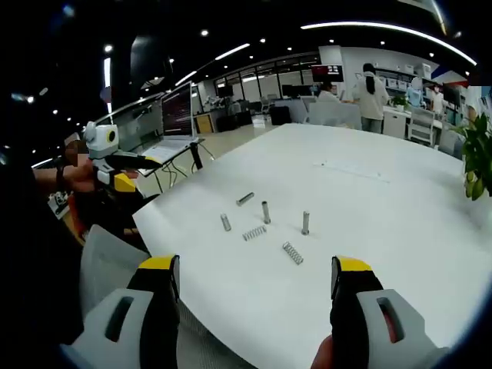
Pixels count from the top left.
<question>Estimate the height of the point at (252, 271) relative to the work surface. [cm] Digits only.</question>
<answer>0.0</answer>
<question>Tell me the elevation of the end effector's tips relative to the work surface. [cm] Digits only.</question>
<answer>15.3</answer>
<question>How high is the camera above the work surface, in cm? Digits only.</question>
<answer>27.2</answer>
